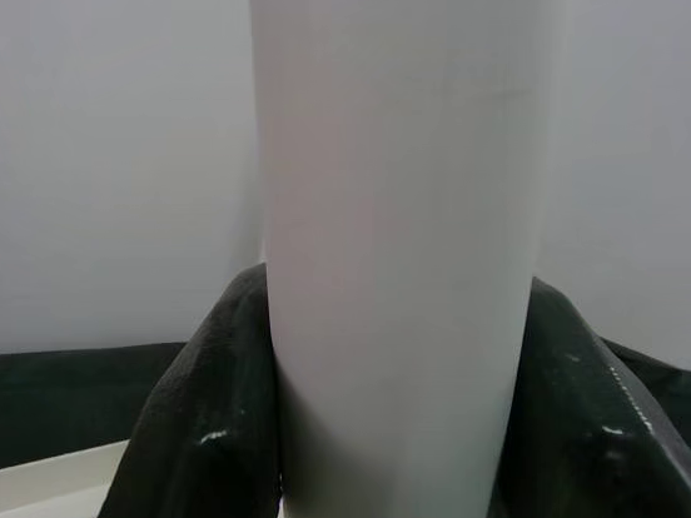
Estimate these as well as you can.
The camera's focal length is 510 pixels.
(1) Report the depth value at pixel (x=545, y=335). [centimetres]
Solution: Looks like 6.5 centimetres.
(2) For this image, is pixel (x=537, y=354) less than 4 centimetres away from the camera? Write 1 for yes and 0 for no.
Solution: 0
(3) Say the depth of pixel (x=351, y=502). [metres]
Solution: The depth is 0.065 metres.
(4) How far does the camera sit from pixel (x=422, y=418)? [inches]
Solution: About 2.3 inches.
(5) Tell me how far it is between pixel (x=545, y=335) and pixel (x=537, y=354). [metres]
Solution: Just about 0.003 metres.
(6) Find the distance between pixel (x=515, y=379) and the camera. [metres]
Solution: Around 0.065 metres.
